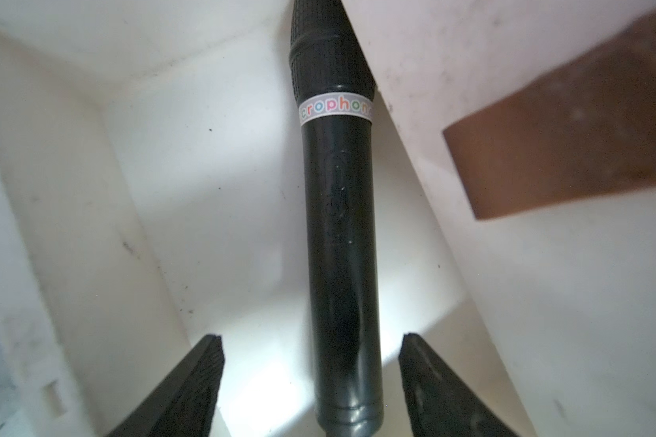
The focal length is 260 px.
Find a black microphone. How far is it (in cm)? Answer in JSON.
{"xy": [332, 79], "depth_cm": 11.9}
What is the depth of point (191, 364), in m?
0.076
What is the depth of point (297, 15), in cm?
12.6
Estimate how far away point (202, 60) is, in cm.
14.6
